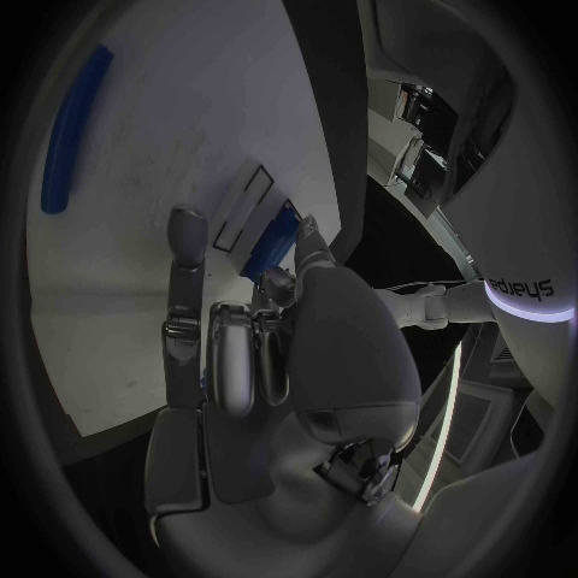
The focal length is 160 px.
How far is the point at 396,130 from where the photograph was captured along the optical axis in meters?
0.920

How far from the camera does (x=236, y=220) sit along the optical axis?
109mm

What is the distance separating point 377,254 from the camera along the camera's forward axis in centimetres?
116.7

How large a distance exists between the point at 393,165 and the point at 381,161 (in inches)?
4.13

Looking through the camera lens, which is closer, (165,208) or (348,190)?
(165,208)

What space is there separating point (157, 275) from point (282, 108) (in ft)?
0.415

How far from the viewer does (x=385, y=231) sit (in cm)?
115.8

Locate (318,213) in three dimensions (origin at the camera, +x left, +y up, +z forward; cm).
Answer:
(-4.7, 8.4, 21.5)

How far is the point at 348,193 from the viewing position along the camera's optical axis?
0.253 meters

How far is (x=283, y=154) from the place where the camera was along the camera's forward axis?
11.2 centimetres

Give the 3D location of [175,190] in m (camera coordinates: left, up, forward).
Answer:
(0.061, 0.044, 0.072)

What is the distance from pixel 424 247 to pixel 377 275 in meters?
0.496

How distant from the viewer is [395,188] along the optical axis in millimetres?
1260

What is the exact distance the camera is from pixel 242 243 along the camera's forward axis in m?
0.124

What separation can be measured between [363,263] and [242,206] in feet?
4.157

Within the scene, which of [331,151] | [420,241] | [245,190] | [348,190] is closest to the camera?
[245,190]

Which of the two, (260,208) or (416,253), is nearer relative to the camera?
(260,208)

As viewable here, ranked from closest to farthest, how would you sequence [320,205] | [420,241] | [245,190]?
1. [245,190]
2. [320,205]
3. [420,241]

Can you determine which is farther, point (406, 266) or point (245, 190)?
point (406, 266)

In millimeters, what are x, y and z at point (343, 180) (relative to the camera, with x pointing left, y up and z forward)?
(-87, 129, 211)

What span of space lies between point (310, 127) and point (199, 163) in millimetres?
95

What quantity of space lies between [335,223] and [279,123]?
0.718 ft

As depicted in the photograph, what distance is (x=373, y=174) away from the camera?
3.860 feet
